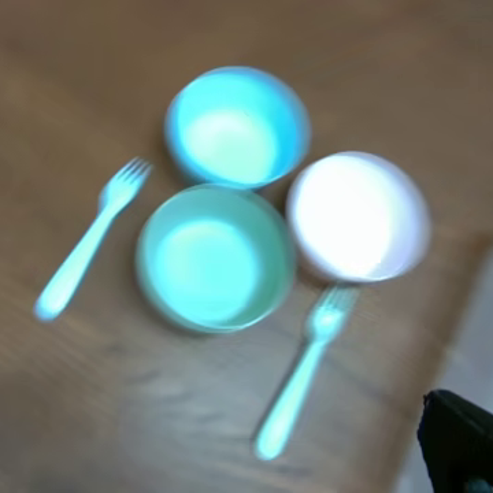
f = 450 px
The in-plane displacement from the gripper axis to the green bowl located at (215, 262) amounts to 0.3 inches to the right and 4.4 inches down.
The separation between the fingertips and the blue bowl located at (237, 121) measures 15.2 inches.
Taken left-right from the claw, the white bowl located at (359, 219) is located 5.8 inches to the right.
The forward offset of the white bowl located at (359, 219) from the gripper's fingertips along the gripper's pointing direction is 12.8 inches.
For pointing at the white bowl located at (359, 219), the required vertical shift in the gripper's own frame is down.
